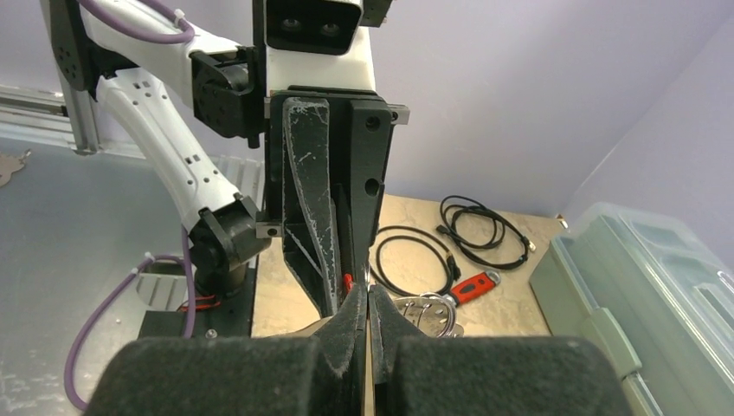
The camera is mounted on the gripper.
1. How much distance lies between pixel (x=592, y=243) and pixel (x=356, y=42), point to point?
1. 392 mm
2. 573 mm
2
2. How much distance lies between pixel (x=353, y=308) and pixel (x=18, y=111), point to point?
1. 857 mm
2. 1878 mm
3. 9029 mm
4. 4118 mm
1
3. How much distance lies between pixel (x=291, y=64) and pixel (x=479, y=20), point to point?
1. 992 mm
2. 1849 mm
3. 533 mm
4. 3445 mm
3
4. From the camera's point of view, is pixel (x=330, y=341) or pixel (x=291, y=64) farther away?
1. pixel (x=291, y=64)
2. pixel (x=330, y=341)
1
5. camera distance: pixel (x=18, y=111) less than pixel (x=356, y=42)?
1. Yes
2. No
2
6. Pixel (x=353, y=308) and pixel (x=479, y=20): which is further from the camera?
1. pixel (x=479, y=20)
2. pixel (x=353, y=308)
1
